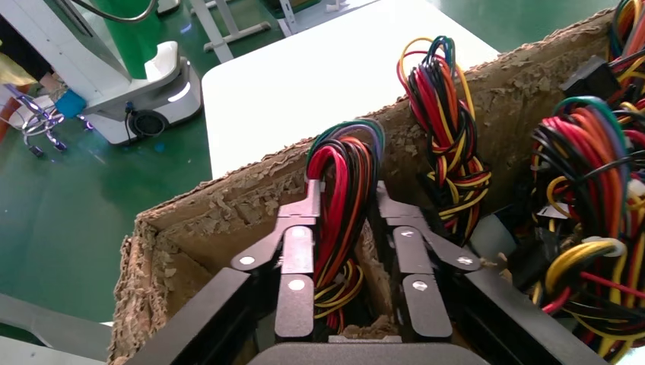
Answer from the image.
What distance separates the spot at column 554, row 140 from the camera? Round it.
About 0.12 m.

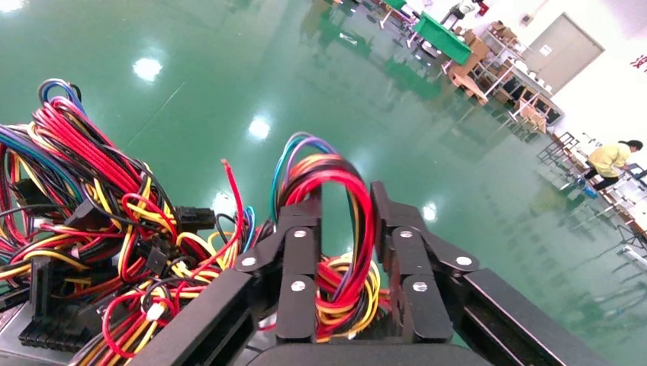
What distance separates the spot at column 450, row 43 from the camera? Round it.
About 4.25 m.

